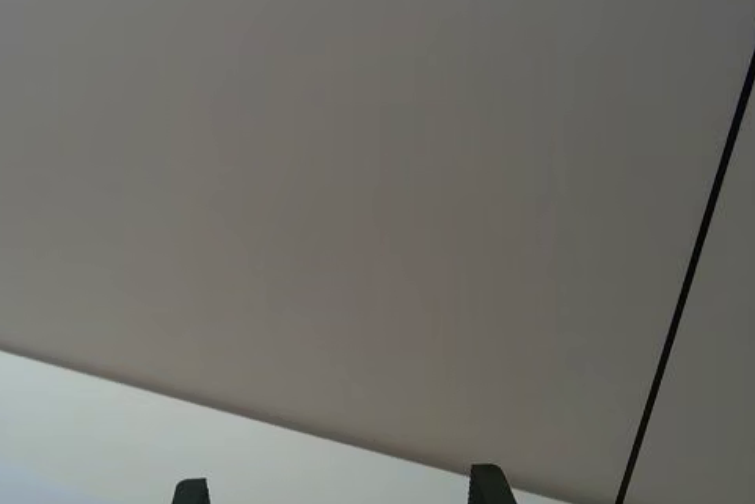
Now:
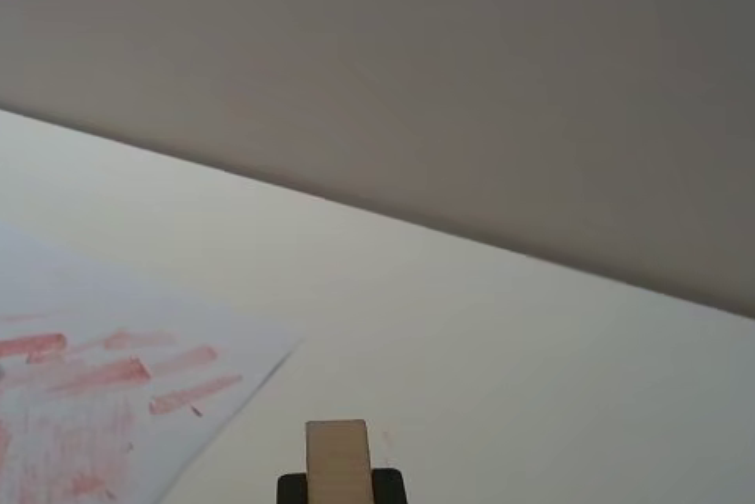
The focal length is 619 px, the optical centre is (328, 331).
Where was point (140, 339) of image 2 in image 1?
out of view
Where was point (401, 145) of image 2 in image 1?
[325, 381]
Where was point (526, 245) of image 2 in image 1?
[428, 456]
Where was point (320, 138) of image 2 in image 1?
[260, 375]
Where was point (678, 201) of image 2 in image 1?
[536, 423]
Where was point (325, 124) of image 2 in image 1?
[264, 364]
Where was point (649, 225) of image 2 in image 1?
[517, 440]
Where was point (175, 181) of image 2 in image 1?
[137, 412]
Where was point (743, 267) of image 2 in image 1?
[589, 470]
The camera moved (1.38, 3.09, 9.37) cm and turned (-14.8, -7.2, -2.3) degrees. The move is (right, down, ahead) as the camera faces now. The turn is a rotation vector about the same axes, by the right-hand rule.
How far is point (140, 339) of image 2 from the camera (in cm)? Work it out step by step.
Match in image 1: out of view, so can't triangulate
Depth ≈ 29.3 cm
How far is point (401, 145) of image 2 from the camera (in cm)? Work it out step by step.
Match in image 1: (325, 381)
Lens distortion: small
With the camera's turn undone = (325, 381) rotated by (14.8, 7.2, 2.3) degrees = (405, 221)
Parallax in y = 221 − 145 = 76 px
Pixels from centre = 221 − 331 = -110 px
Depth = (focal length × move down − pixels from centre × move ahead) ÷ parallax = (619 × 3.09 − (-110) × 9.37) ÷ 76 = (1912.71 − (-1030.7)) ÷ 76 = 2943.41 ÷ 76 = 38.7 cm
